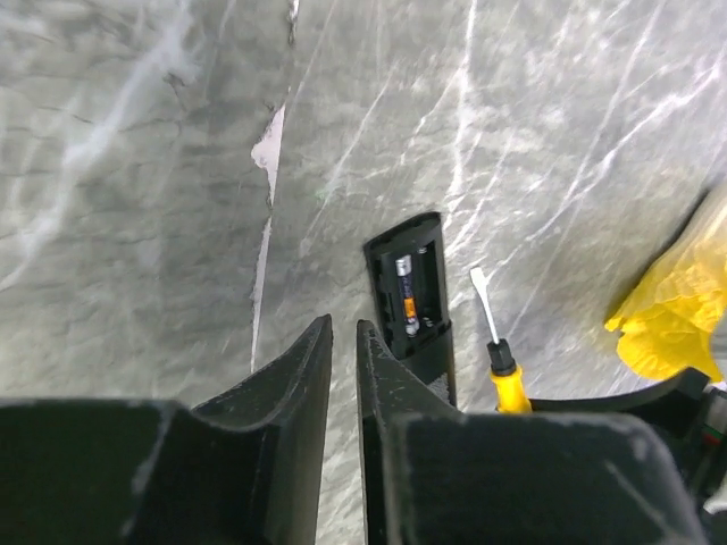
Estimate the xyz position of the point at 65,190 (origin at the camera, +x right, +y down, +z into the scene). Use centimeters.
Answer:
(-7.6, -2.2, 11.3)

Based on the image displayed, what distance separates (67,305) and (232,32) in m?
0.089

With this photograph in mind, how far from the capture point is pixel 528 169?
0.763 ft

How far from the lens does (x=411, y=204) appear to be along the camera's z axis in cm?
19.1

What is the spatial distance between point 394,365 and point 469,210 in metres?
0.133

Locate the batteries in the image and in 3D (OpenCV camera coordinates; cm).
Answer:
(408, 307), at (2.1, 1.4, 20.1)

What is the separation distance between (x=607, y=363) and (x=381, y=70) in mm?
419

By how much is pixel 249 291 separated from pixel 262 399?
84 millimetres

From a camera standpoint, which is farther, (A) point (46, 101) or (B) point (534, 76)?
(B) point (534, 76)

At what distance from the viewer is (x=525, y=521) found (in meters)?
0.029

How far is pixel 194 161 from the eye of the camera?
130 millimetres

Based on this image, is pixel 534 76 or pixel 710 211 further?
pixel 710 211

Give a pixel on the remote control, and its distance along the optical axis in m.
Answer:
[407,284], 0.195 m

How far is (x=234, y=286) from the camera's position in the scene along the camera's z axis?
155mm

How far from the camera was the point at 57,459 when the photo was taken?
3.1cm

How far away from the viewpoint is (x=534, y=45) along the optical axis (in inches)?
7.76

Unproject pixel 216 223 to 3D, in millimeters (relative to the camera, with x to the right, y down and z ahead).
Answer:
(-46, -17, 141)

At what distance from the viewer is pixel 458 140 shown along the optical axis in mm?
192

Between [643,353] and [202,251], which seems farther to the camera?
[643,353]
